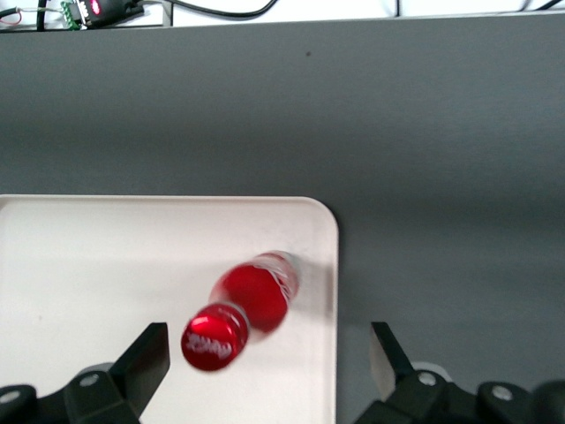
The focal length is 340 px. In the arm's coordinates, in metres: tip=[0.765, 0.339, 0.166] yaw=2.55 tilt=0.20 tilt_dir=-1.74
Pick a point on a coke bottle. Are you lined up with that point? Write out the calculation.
Coke bottle: pixel (252, 300)
Going straight down, the gripper lands at: (280, 301)
Gap right in the picture ≈ -0.015 m
Gap up in the picture ≈ 0.003 m
Picture right, in the arm's axes = (cos(yaw), sin(yaw)) = (cos(2.55), sin(2.55)) = (-0.830, 0.558)
Picture up, in the arm's axes = (-sin(yaw), cos(yaw)) = (-0.558, -0.830)
Move = gap right · picture right + gap up · picture up = -0.015 · (-0.830, 0.558) + 0.003 · (-0.558, -0.830) = (0.011, -0.011) m
Target = tip + move = (0.765, 0.339) + (0.011, -0.011) = (0.776, 0.328) m
Distance to move = √(0.011² + (-0.011)²) = 0.016 m
Lined up (within 0.02 m)? 0.016 < 0.02, so yes
